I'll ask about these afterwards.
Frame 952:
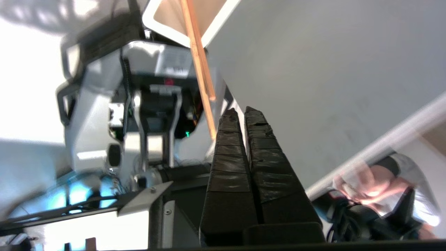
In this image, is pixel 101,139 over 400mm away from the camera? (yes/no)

Yes

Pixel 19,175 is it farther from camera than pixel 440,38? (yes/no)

Yes

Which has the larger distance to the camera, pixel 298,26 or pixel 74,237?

Pixel 74,237

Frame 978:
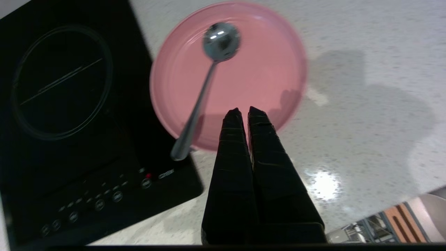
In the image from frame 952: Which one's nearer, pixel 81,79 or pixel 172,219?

Pixel 172,219

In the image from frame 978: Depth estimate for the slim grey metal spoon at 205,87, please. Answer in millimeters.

312mm

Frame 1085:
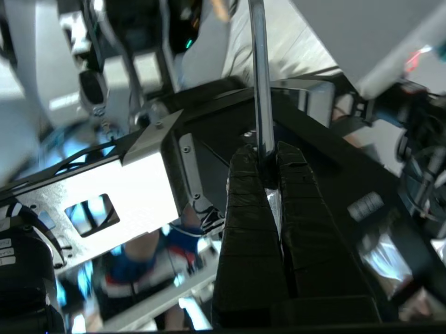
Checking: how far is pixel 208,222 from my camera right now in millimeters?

520mm

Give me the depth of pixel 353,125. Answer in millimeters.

568mm

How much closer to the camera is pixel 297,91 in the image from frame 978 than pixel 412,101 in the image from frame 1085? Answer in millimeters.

203mm

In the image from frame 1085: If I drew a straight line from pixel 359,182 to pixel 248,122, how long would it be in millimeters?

166mm

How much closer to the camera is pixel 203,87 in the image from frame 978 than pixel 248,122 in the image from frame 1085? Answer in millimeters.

98mm

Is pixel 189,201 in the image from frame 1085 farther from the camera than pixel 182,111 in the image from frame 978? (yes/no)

Yes

